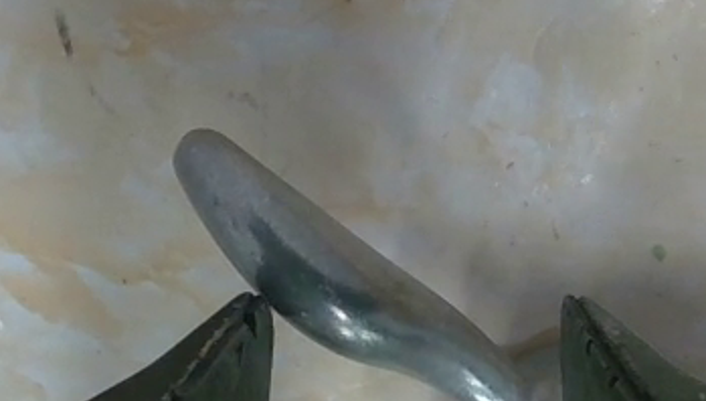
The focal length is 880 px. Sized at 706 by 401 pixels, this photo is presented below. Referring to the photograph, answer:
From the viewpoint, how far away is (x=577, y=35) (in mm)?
176

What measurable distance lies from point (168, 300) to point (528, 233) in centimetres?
8.6

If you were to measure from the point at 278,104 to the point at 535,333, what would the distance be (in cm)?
8.9

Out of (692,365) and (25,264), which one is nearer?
(25,264)

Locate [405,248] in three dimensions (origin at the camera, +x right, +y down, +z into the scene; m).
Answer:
(0.013, 0.011, 0.203)

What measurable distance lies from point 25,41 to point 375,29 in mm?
68

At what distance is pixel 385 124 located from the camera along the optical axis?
0.611ft

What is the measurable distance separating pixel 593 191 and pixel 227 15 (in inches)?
3.51

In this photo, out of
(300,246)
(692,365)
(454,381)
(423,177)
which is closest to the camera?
(300,246)

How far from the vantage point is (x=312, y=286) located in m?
0.14

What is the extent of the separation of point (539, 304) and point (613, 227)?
0.03 meters

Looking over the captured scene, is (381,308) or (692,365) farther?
(692,365)

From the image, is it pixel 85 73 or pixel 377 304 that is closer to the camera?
pixel 377 304

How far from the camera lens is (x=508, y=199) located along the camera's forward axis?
0.20 metres

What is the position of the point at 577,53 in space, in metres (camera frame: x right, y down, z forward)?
(0.047, -0.030, 0.178)

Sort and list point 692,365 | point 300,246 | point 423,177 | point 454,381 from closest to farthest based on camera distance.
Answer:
point 300,246, point 454,381, point 423,177, point 692,365

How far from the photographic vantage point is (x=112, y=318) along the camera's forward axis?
21.2 cm

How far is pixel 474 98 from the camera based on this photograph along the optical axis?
183 millimetres

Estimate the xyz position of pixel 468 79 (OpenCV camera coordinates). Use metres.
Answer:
(0.024, -0.025, 0.181)

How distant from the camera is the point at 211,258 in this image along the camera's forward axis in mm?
204

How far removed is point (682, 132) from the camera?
188 mm

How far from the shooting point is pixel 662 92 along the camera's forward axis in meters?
0.18

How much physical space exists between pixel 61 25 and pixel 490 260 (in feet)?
0.35
